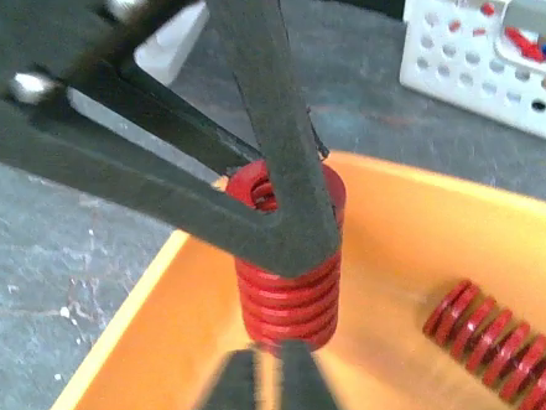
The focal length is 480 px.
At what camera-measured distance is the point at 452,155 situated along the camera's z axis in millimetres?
285

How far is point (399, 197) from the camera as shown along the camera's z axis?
192 mm

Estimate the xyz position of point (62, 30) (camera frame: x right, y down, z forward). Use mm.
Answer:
(-27, -22, 60)

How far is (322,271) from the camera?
10.9cm

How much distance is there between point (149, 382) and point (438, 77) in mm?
248

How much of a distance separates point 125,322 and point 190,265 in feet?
0.109

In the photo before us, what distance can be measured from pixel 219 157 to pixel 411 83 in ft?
0.756

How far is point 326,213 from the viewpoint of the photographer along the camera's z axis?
0.097 metres

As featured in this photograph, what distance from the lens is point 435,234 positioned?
19.6 cm

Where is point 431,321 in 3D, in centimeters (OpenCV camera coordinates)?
(6.4, 4.7, 19.6)

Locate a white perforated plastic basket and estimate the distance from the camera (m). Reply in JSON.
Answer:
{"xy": [529, 71], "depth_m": 0.267}

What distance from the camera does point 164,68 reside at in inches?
12.87

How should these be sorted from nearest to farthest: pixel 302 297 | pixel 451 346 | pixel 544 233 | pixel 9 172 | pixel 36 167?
pixel 36 167 → pixel 302 297 → pixel 544 233 → pixel 451 346 → pixel 9 172

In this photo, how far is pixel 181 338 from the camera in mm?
174

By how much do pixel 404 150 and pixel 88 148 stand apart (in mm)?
236

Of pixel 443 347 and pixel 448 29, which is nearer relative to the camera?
pixel 443 347

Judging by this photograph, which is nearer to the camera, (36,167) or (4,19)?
(4,19)

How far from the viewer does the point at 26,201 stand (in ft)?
0.864
